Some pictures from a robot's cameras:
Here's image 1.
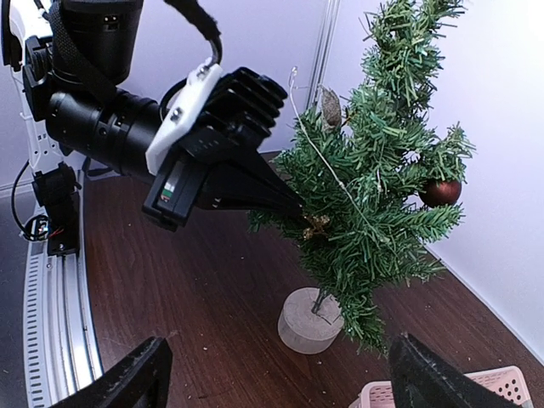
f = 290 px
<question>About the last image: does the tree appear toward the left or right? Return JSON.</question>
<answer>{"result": "right"}</answer>
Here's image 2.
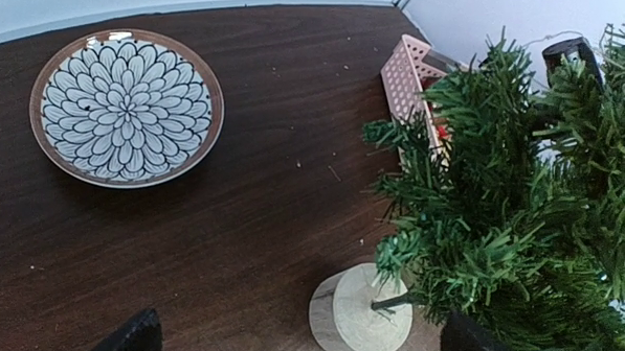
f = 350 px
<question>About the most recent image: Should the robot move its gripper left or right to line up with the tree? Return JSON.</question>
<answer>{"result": "right"}</answer>
